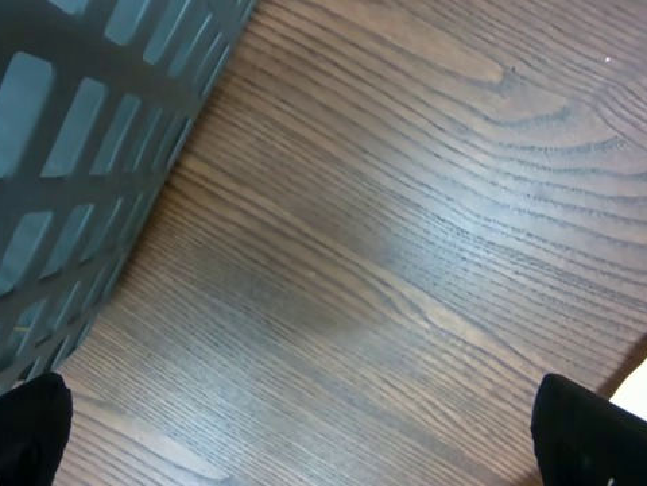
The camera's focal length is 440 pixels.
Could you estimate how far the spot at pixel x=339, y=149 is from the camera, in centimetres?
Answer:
24.2cm.
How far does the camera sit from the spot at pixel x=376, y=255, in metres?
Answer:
0.249m.
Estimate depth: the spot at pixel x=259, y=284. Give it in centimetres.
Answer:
25.3cm.
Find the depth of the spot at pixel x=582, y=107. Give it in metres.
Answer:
0.236m.
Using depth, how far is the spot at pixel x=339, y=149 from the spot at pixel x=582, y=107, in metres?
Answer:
0.129m.
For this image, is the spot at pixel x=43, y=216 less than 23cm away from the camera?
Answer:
Yes.
